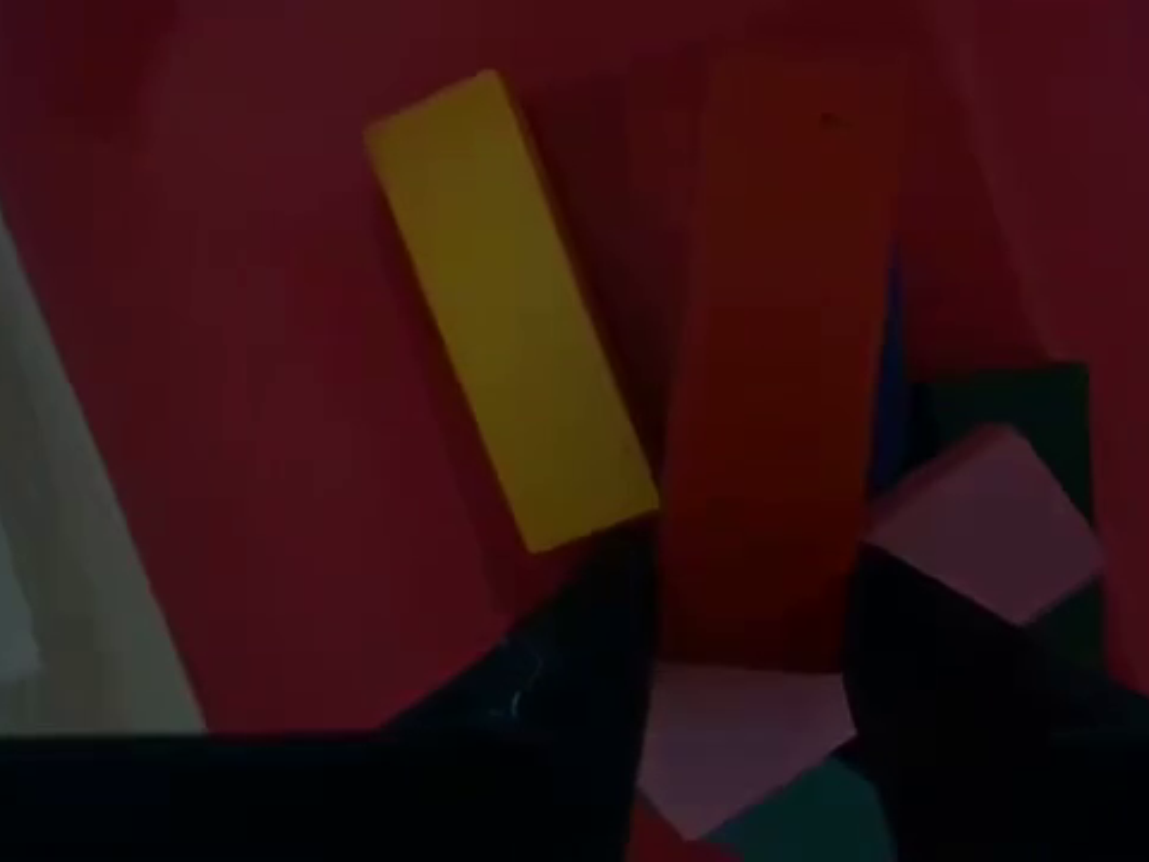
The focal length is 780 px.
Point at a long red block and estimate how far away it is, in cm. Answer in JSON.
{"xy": [767, 465], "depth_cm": 9.4}
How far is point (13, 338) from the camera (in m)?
0.15
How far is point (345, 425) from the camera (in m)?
0.14
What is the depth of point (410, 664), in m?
0.14
